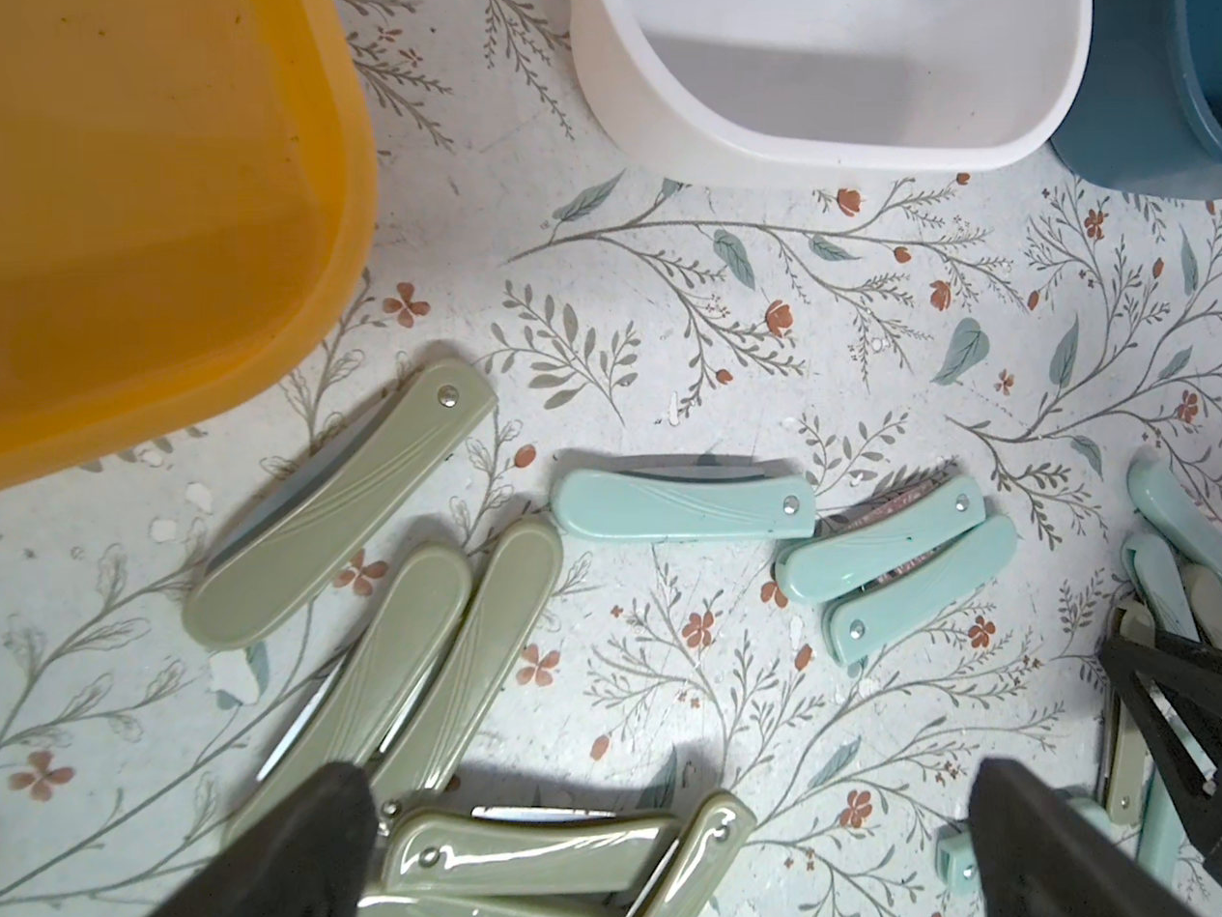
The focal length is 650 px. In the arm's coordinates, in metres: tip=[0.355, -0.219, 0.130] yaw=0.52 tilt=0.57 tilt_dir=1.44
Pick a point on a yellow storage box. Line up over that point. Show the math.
Yellow storage box: pixel (55, 155)
Where the gripper would land: (553, 591)
Offset right in the picture ≈ -0.123 m
Offset up in the picture ≈ 0.115 m
Picture right, in the arm's axes = (cos(yaw), sin(yaw)) = (cos(0.52), sin(0.52)) = (0.868, 0.497)
Picture up, in the arm's axes = (-sin(yaw), cos(yaw)) = (-0.497, 0.868)
Move = offset right · picture right + offset up · picture up = -0.123 · (0.868, 0.497) + 0.115 · (-0.497, 0.868) = (-0.164, 0.039) m
Goal = tip + move = (0.355, -0.219) + (-0.164, 0.039) = (0.191, -0.180) m
Length of the move = √((-0.164)² + 0.039²) = 0.169 m
Lined up to begin with (within 0.02 m)? 0.169 ≥ 0.02, so no
